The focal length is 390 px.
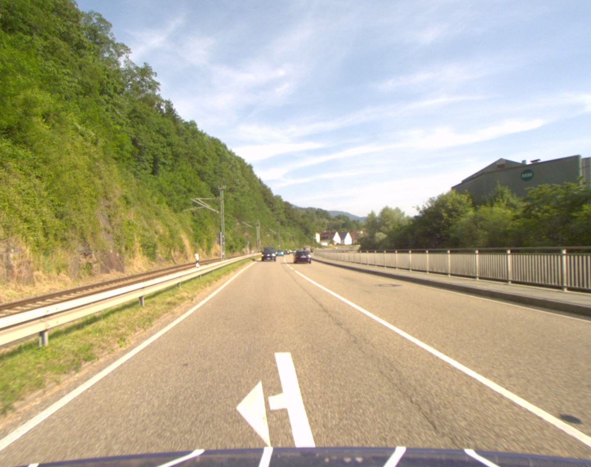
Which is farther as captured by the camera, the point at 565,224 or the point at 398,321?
the point at 565,224

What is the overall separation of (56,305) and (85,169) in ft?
59.9

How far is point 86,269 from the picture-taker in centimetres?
2410

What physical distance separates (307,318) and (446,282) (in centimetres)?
821

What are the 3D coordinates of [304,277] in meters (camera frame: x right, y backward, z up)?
(0.39, -21.59, -2.47)

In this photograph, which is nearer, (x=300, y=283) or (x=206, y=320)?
(x=206, y=320)

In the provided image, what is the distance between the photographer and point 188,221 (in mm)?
60621

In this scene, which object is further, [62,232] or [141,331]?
[62,232]

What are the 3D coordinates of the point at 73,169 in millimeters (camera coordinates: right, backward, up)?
(-13442, -22817, 3831)

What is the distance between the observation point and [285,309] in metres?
10.5

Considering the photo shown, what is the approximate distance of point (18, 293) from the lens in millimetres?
16301

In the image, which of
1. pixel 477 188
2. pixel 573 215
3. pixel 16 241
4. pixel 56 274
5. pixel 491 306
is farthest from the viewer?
pixel 477 188

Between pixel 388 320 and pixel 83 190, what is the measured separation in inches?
996

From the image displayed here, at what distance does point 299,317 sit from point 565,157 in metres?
71.7

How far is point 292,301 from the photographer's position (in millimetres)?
12128

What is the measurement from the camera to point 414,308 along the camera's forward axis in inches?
413

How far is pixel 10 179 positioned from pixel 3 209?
246cm

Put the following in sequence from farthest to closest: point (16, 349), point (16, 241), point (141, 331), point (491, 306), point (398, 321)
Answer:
1. point (16, 241)
2. point (491, 306)
3. point (398, 321)
4. point (141, 331)
5. point (16, 349)

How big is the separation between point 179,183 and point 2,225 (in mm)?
50554

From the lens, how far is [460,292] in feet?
44.3

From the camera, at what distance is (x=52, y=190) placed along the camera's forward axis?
69.6 ft

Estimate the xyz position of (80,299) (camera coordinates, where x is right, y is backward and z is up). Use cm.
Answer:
(-755, -1299, -231)

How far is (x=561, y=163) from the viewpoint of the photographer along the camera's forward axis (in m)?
66.1
